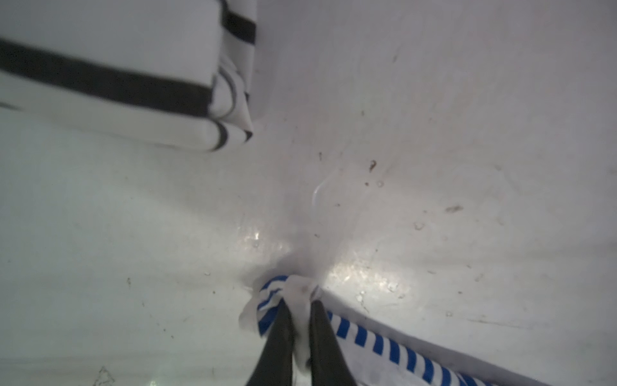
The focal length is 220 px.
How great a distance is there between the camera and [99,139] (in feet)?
0.271

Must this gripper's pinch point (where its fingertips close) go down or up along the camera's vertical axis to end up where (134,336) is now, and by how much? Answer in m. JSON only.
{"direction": "down", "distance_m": 0.029}

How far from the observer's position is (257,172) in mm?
82

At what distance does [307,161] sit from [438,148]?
44 mm

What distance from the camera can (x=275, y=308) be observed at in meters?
0.093

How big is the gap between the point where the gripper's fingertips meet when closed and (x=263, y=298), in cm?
1.9

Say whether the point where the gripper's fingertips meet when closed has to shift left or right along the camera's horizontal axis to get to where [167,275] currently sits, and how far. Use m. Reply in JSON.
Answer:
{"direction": "left", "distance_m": 0.066}

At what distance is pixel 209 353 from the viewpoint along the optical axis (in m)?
0.127

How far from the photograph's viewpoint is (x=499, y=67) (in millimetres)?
63

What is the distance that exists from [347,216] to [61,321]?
0.177 meters

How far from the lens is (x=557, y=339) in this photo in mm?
101

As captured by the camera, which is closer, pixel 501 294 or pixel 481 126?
pixel 481 126

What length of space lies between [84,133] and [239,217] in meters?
0.065

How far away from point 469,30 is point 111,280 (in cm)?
17.5

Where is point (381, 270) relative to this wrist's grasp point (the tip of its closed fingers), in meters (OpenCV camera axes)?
(0.035, -0.018, 0.000)

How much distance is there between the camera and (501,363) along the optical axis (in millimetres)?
109

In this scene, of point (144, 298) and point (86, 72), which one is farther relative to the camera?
point (144, 298)

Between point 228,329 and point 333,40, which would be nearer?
point 333,40

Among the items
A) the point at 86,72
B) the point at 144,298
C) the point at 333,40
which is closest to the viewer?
the point at 86,72

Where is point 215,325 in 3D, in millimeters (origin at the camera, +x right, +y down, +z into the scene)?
(-48, 68, 117)

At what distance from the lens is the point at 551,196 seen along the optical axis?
0.076 metres

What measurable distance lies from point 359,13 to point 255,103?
0.039 meters

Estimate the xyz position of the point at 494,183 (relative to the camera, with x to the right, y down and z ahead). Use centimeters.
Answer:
(6.7, -0.2, 7.6)

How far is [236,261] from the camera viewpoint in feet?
0.326

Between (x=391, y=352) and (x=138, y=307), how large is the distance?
133mm

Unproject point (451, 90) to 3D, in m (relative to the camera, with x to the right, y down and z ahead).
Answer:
(0.045, -0.029, 0.067)

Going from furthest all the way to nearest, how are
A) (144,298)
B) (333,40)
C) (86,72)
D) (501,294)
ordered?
(144,298) → (501,294) → (333,40) → (86,72)
